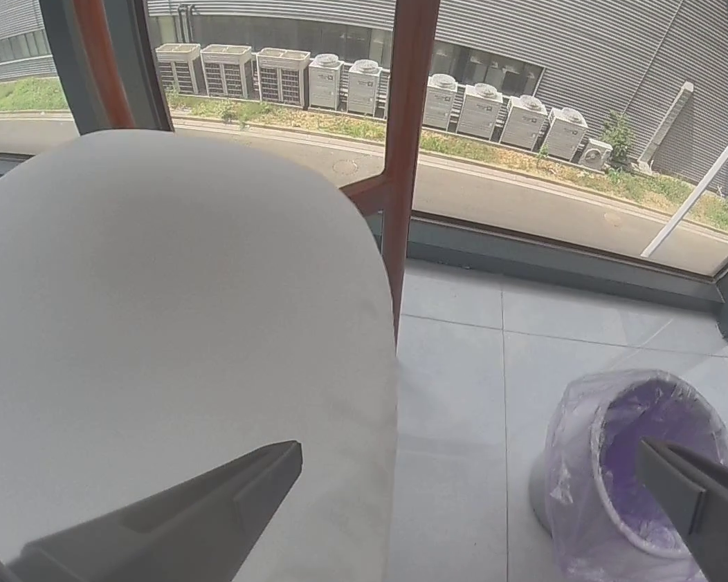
Work out how far pixel [617, 21] is from the camera's viewpoint. [millimeters]
343 mm.
farther from camera: pixel [552, 477] or pixel [358, 310]?
Pixel [552, 477].
Is pixel [433, 173] further away from the camera than pixel [585, 433]? Write 1 for yes and 0 for no.
1
Tell me whether pixel [421, 5] is closer to the camera than pixel [649, 63]. Write 1 for yes and 0 for no.
1
